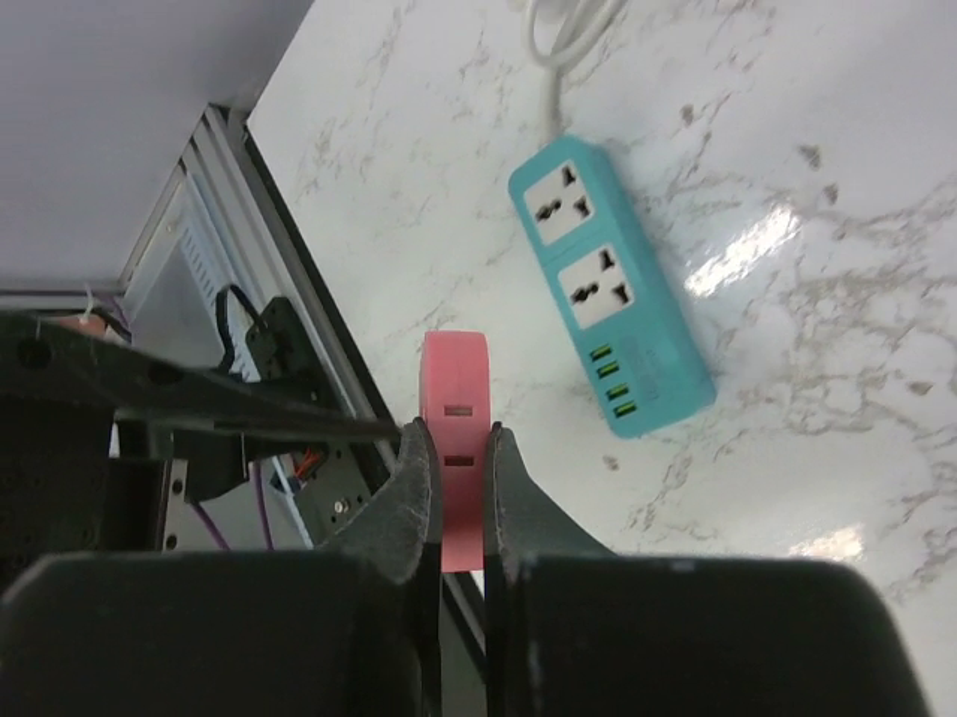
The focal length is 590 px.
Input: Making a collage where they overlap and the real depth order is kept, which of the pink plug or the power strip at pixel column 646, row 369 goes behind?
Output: the power strip
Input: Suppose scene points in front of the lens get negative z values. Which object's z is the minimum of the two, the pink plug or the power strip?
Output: the power strip
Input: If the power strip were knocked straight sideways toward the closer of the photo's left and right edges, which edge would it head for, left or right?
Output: right
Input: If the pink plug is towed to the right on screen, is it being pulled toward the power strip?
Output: yes
